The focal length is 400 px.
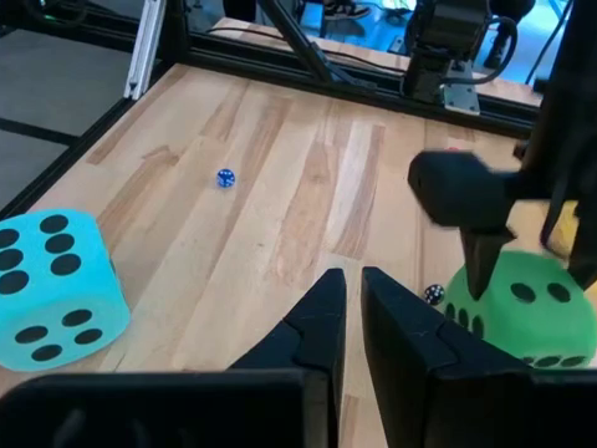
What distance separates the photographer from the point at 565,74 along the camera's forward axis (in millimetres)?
200

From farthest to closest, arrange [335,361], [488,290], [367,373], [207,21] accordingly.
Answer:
[207,21], [367,373], [488,290], [335,361]

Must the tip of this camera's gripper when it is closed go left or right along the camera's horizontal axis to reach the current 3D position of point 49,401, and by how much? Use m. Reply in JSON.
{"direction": "left", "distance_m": 0.038}

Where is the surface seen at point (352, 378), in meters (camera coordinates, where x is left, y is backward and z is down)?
(-0.042, -0.307, 0.118)

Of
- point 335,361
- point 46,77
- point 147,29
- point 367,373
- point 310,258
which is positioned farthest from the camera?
point 46,77

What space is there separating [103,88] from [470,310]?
7.277 feet

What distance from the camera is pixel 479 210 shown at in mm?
213

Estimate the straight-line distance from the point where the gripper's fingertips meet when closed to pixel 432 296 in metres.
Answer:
0.275

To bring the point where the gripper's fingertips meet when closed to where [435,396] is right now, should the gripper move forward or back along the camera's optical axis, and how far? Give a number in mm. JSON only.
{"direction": "back", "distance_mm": 49}

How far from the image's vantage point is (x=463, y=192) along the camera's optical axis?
208mm

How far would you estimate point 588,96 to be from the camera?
192 mm

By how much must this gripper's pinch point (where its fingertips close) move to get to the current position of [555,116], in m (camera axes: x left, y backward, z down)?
(-0.122, -0.101, -0.076)

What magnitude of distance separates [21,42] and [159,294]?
262.9 cm

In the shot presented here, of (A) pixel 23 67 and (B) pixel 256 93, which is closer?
(B) pixel 256 93

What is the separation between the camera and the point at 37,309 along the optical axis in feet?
0.807

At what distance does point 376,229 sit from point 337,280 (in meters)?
0.324

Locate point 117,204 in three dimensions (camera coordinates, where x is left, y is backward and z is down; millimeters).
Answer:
(176, -405, -19)

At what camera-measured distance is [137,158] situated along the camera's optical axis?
0.452 metres

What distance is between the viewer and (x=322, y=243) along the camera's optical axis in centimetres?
39.4

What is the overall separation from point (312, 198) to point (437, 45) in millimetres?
253

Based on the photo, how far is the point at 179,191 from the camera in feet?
1.392

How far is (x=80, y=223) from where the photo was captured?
0.285m

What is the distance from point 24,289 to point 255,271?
17.1cm

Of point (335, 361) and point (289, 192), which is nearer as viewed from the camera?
point (335, 361)

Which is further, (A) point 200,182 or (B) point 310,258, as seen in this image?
(A) point 200,182

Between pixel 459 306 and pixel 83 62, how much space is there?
2.474m

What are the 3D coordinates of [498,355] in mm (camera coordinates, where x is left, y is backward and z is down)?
(-32, -62, 21)
